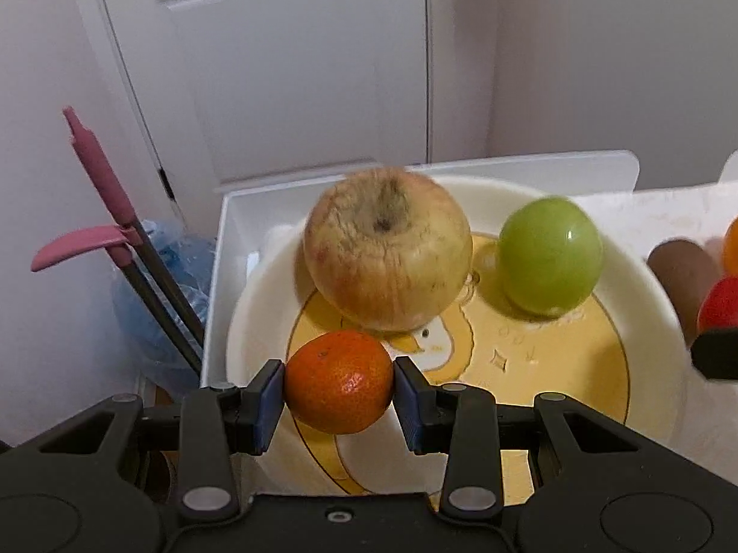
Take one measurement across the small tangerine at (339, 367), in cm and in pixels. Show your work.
Actual size ≈ 3.4 cm
Endpoints: (339, 331), (339, 435)
Size in pixels = 435 - 331 = 104 px
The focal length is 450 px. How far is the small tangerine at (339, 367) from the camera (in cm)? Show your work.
Depth = focal length * actual size / size in pixels = 450 * 3.4 / 104 = 14.7 cm
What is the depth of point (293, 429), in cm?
17.7
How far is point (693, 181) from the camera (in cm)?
48.2
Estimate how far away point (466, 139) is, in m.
1.259
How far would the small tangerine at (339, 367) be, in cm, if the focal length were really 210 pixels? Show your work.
Depth = focal length * actual size / size in pixels = 210 * 3.4 / 104 = 6.9 cm
